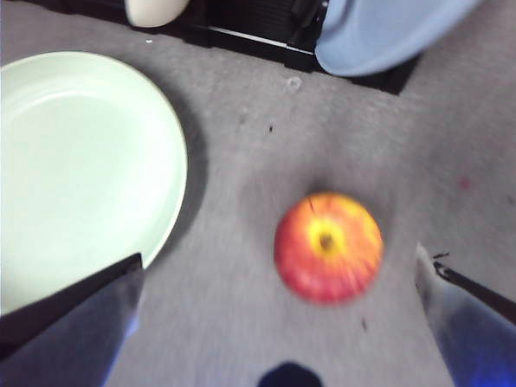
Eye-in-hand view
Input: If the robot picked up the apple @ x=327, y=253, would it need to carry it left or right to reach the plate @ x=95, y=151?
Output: left
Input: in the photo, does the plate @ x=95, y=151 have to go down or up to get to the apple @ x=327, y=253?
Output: down
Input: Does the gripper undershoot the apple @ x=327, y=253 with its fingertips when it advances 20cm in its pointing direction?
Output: no
